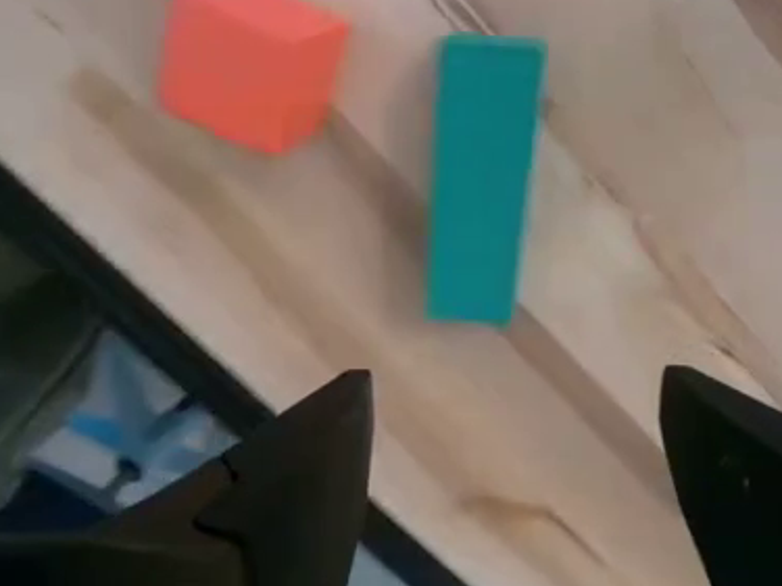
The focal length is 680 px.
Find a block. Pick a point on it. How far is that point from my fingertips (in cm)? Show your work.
Where the fingertips would meet: at (528, 394), depth: about 10.9 cm
Block: at (493, 67), depth: about 15.5 cm
Ahead = object depth - fingertip depth = 15.5 - 10.9 = 4.6 cm
Right of the fingertips: about -0.4 cm
Down from the fingertips: about -6.7 cm
Total distance = sqrt(ahead^2 + right^2 + down^2) = sqrt(4.6^2 + (-0.4)^2 + (-6.7)^2) = 8.1 cm
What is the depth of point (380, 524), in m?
0.242
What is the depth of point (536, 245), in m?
0.183
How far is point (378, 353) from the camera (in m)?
0.208
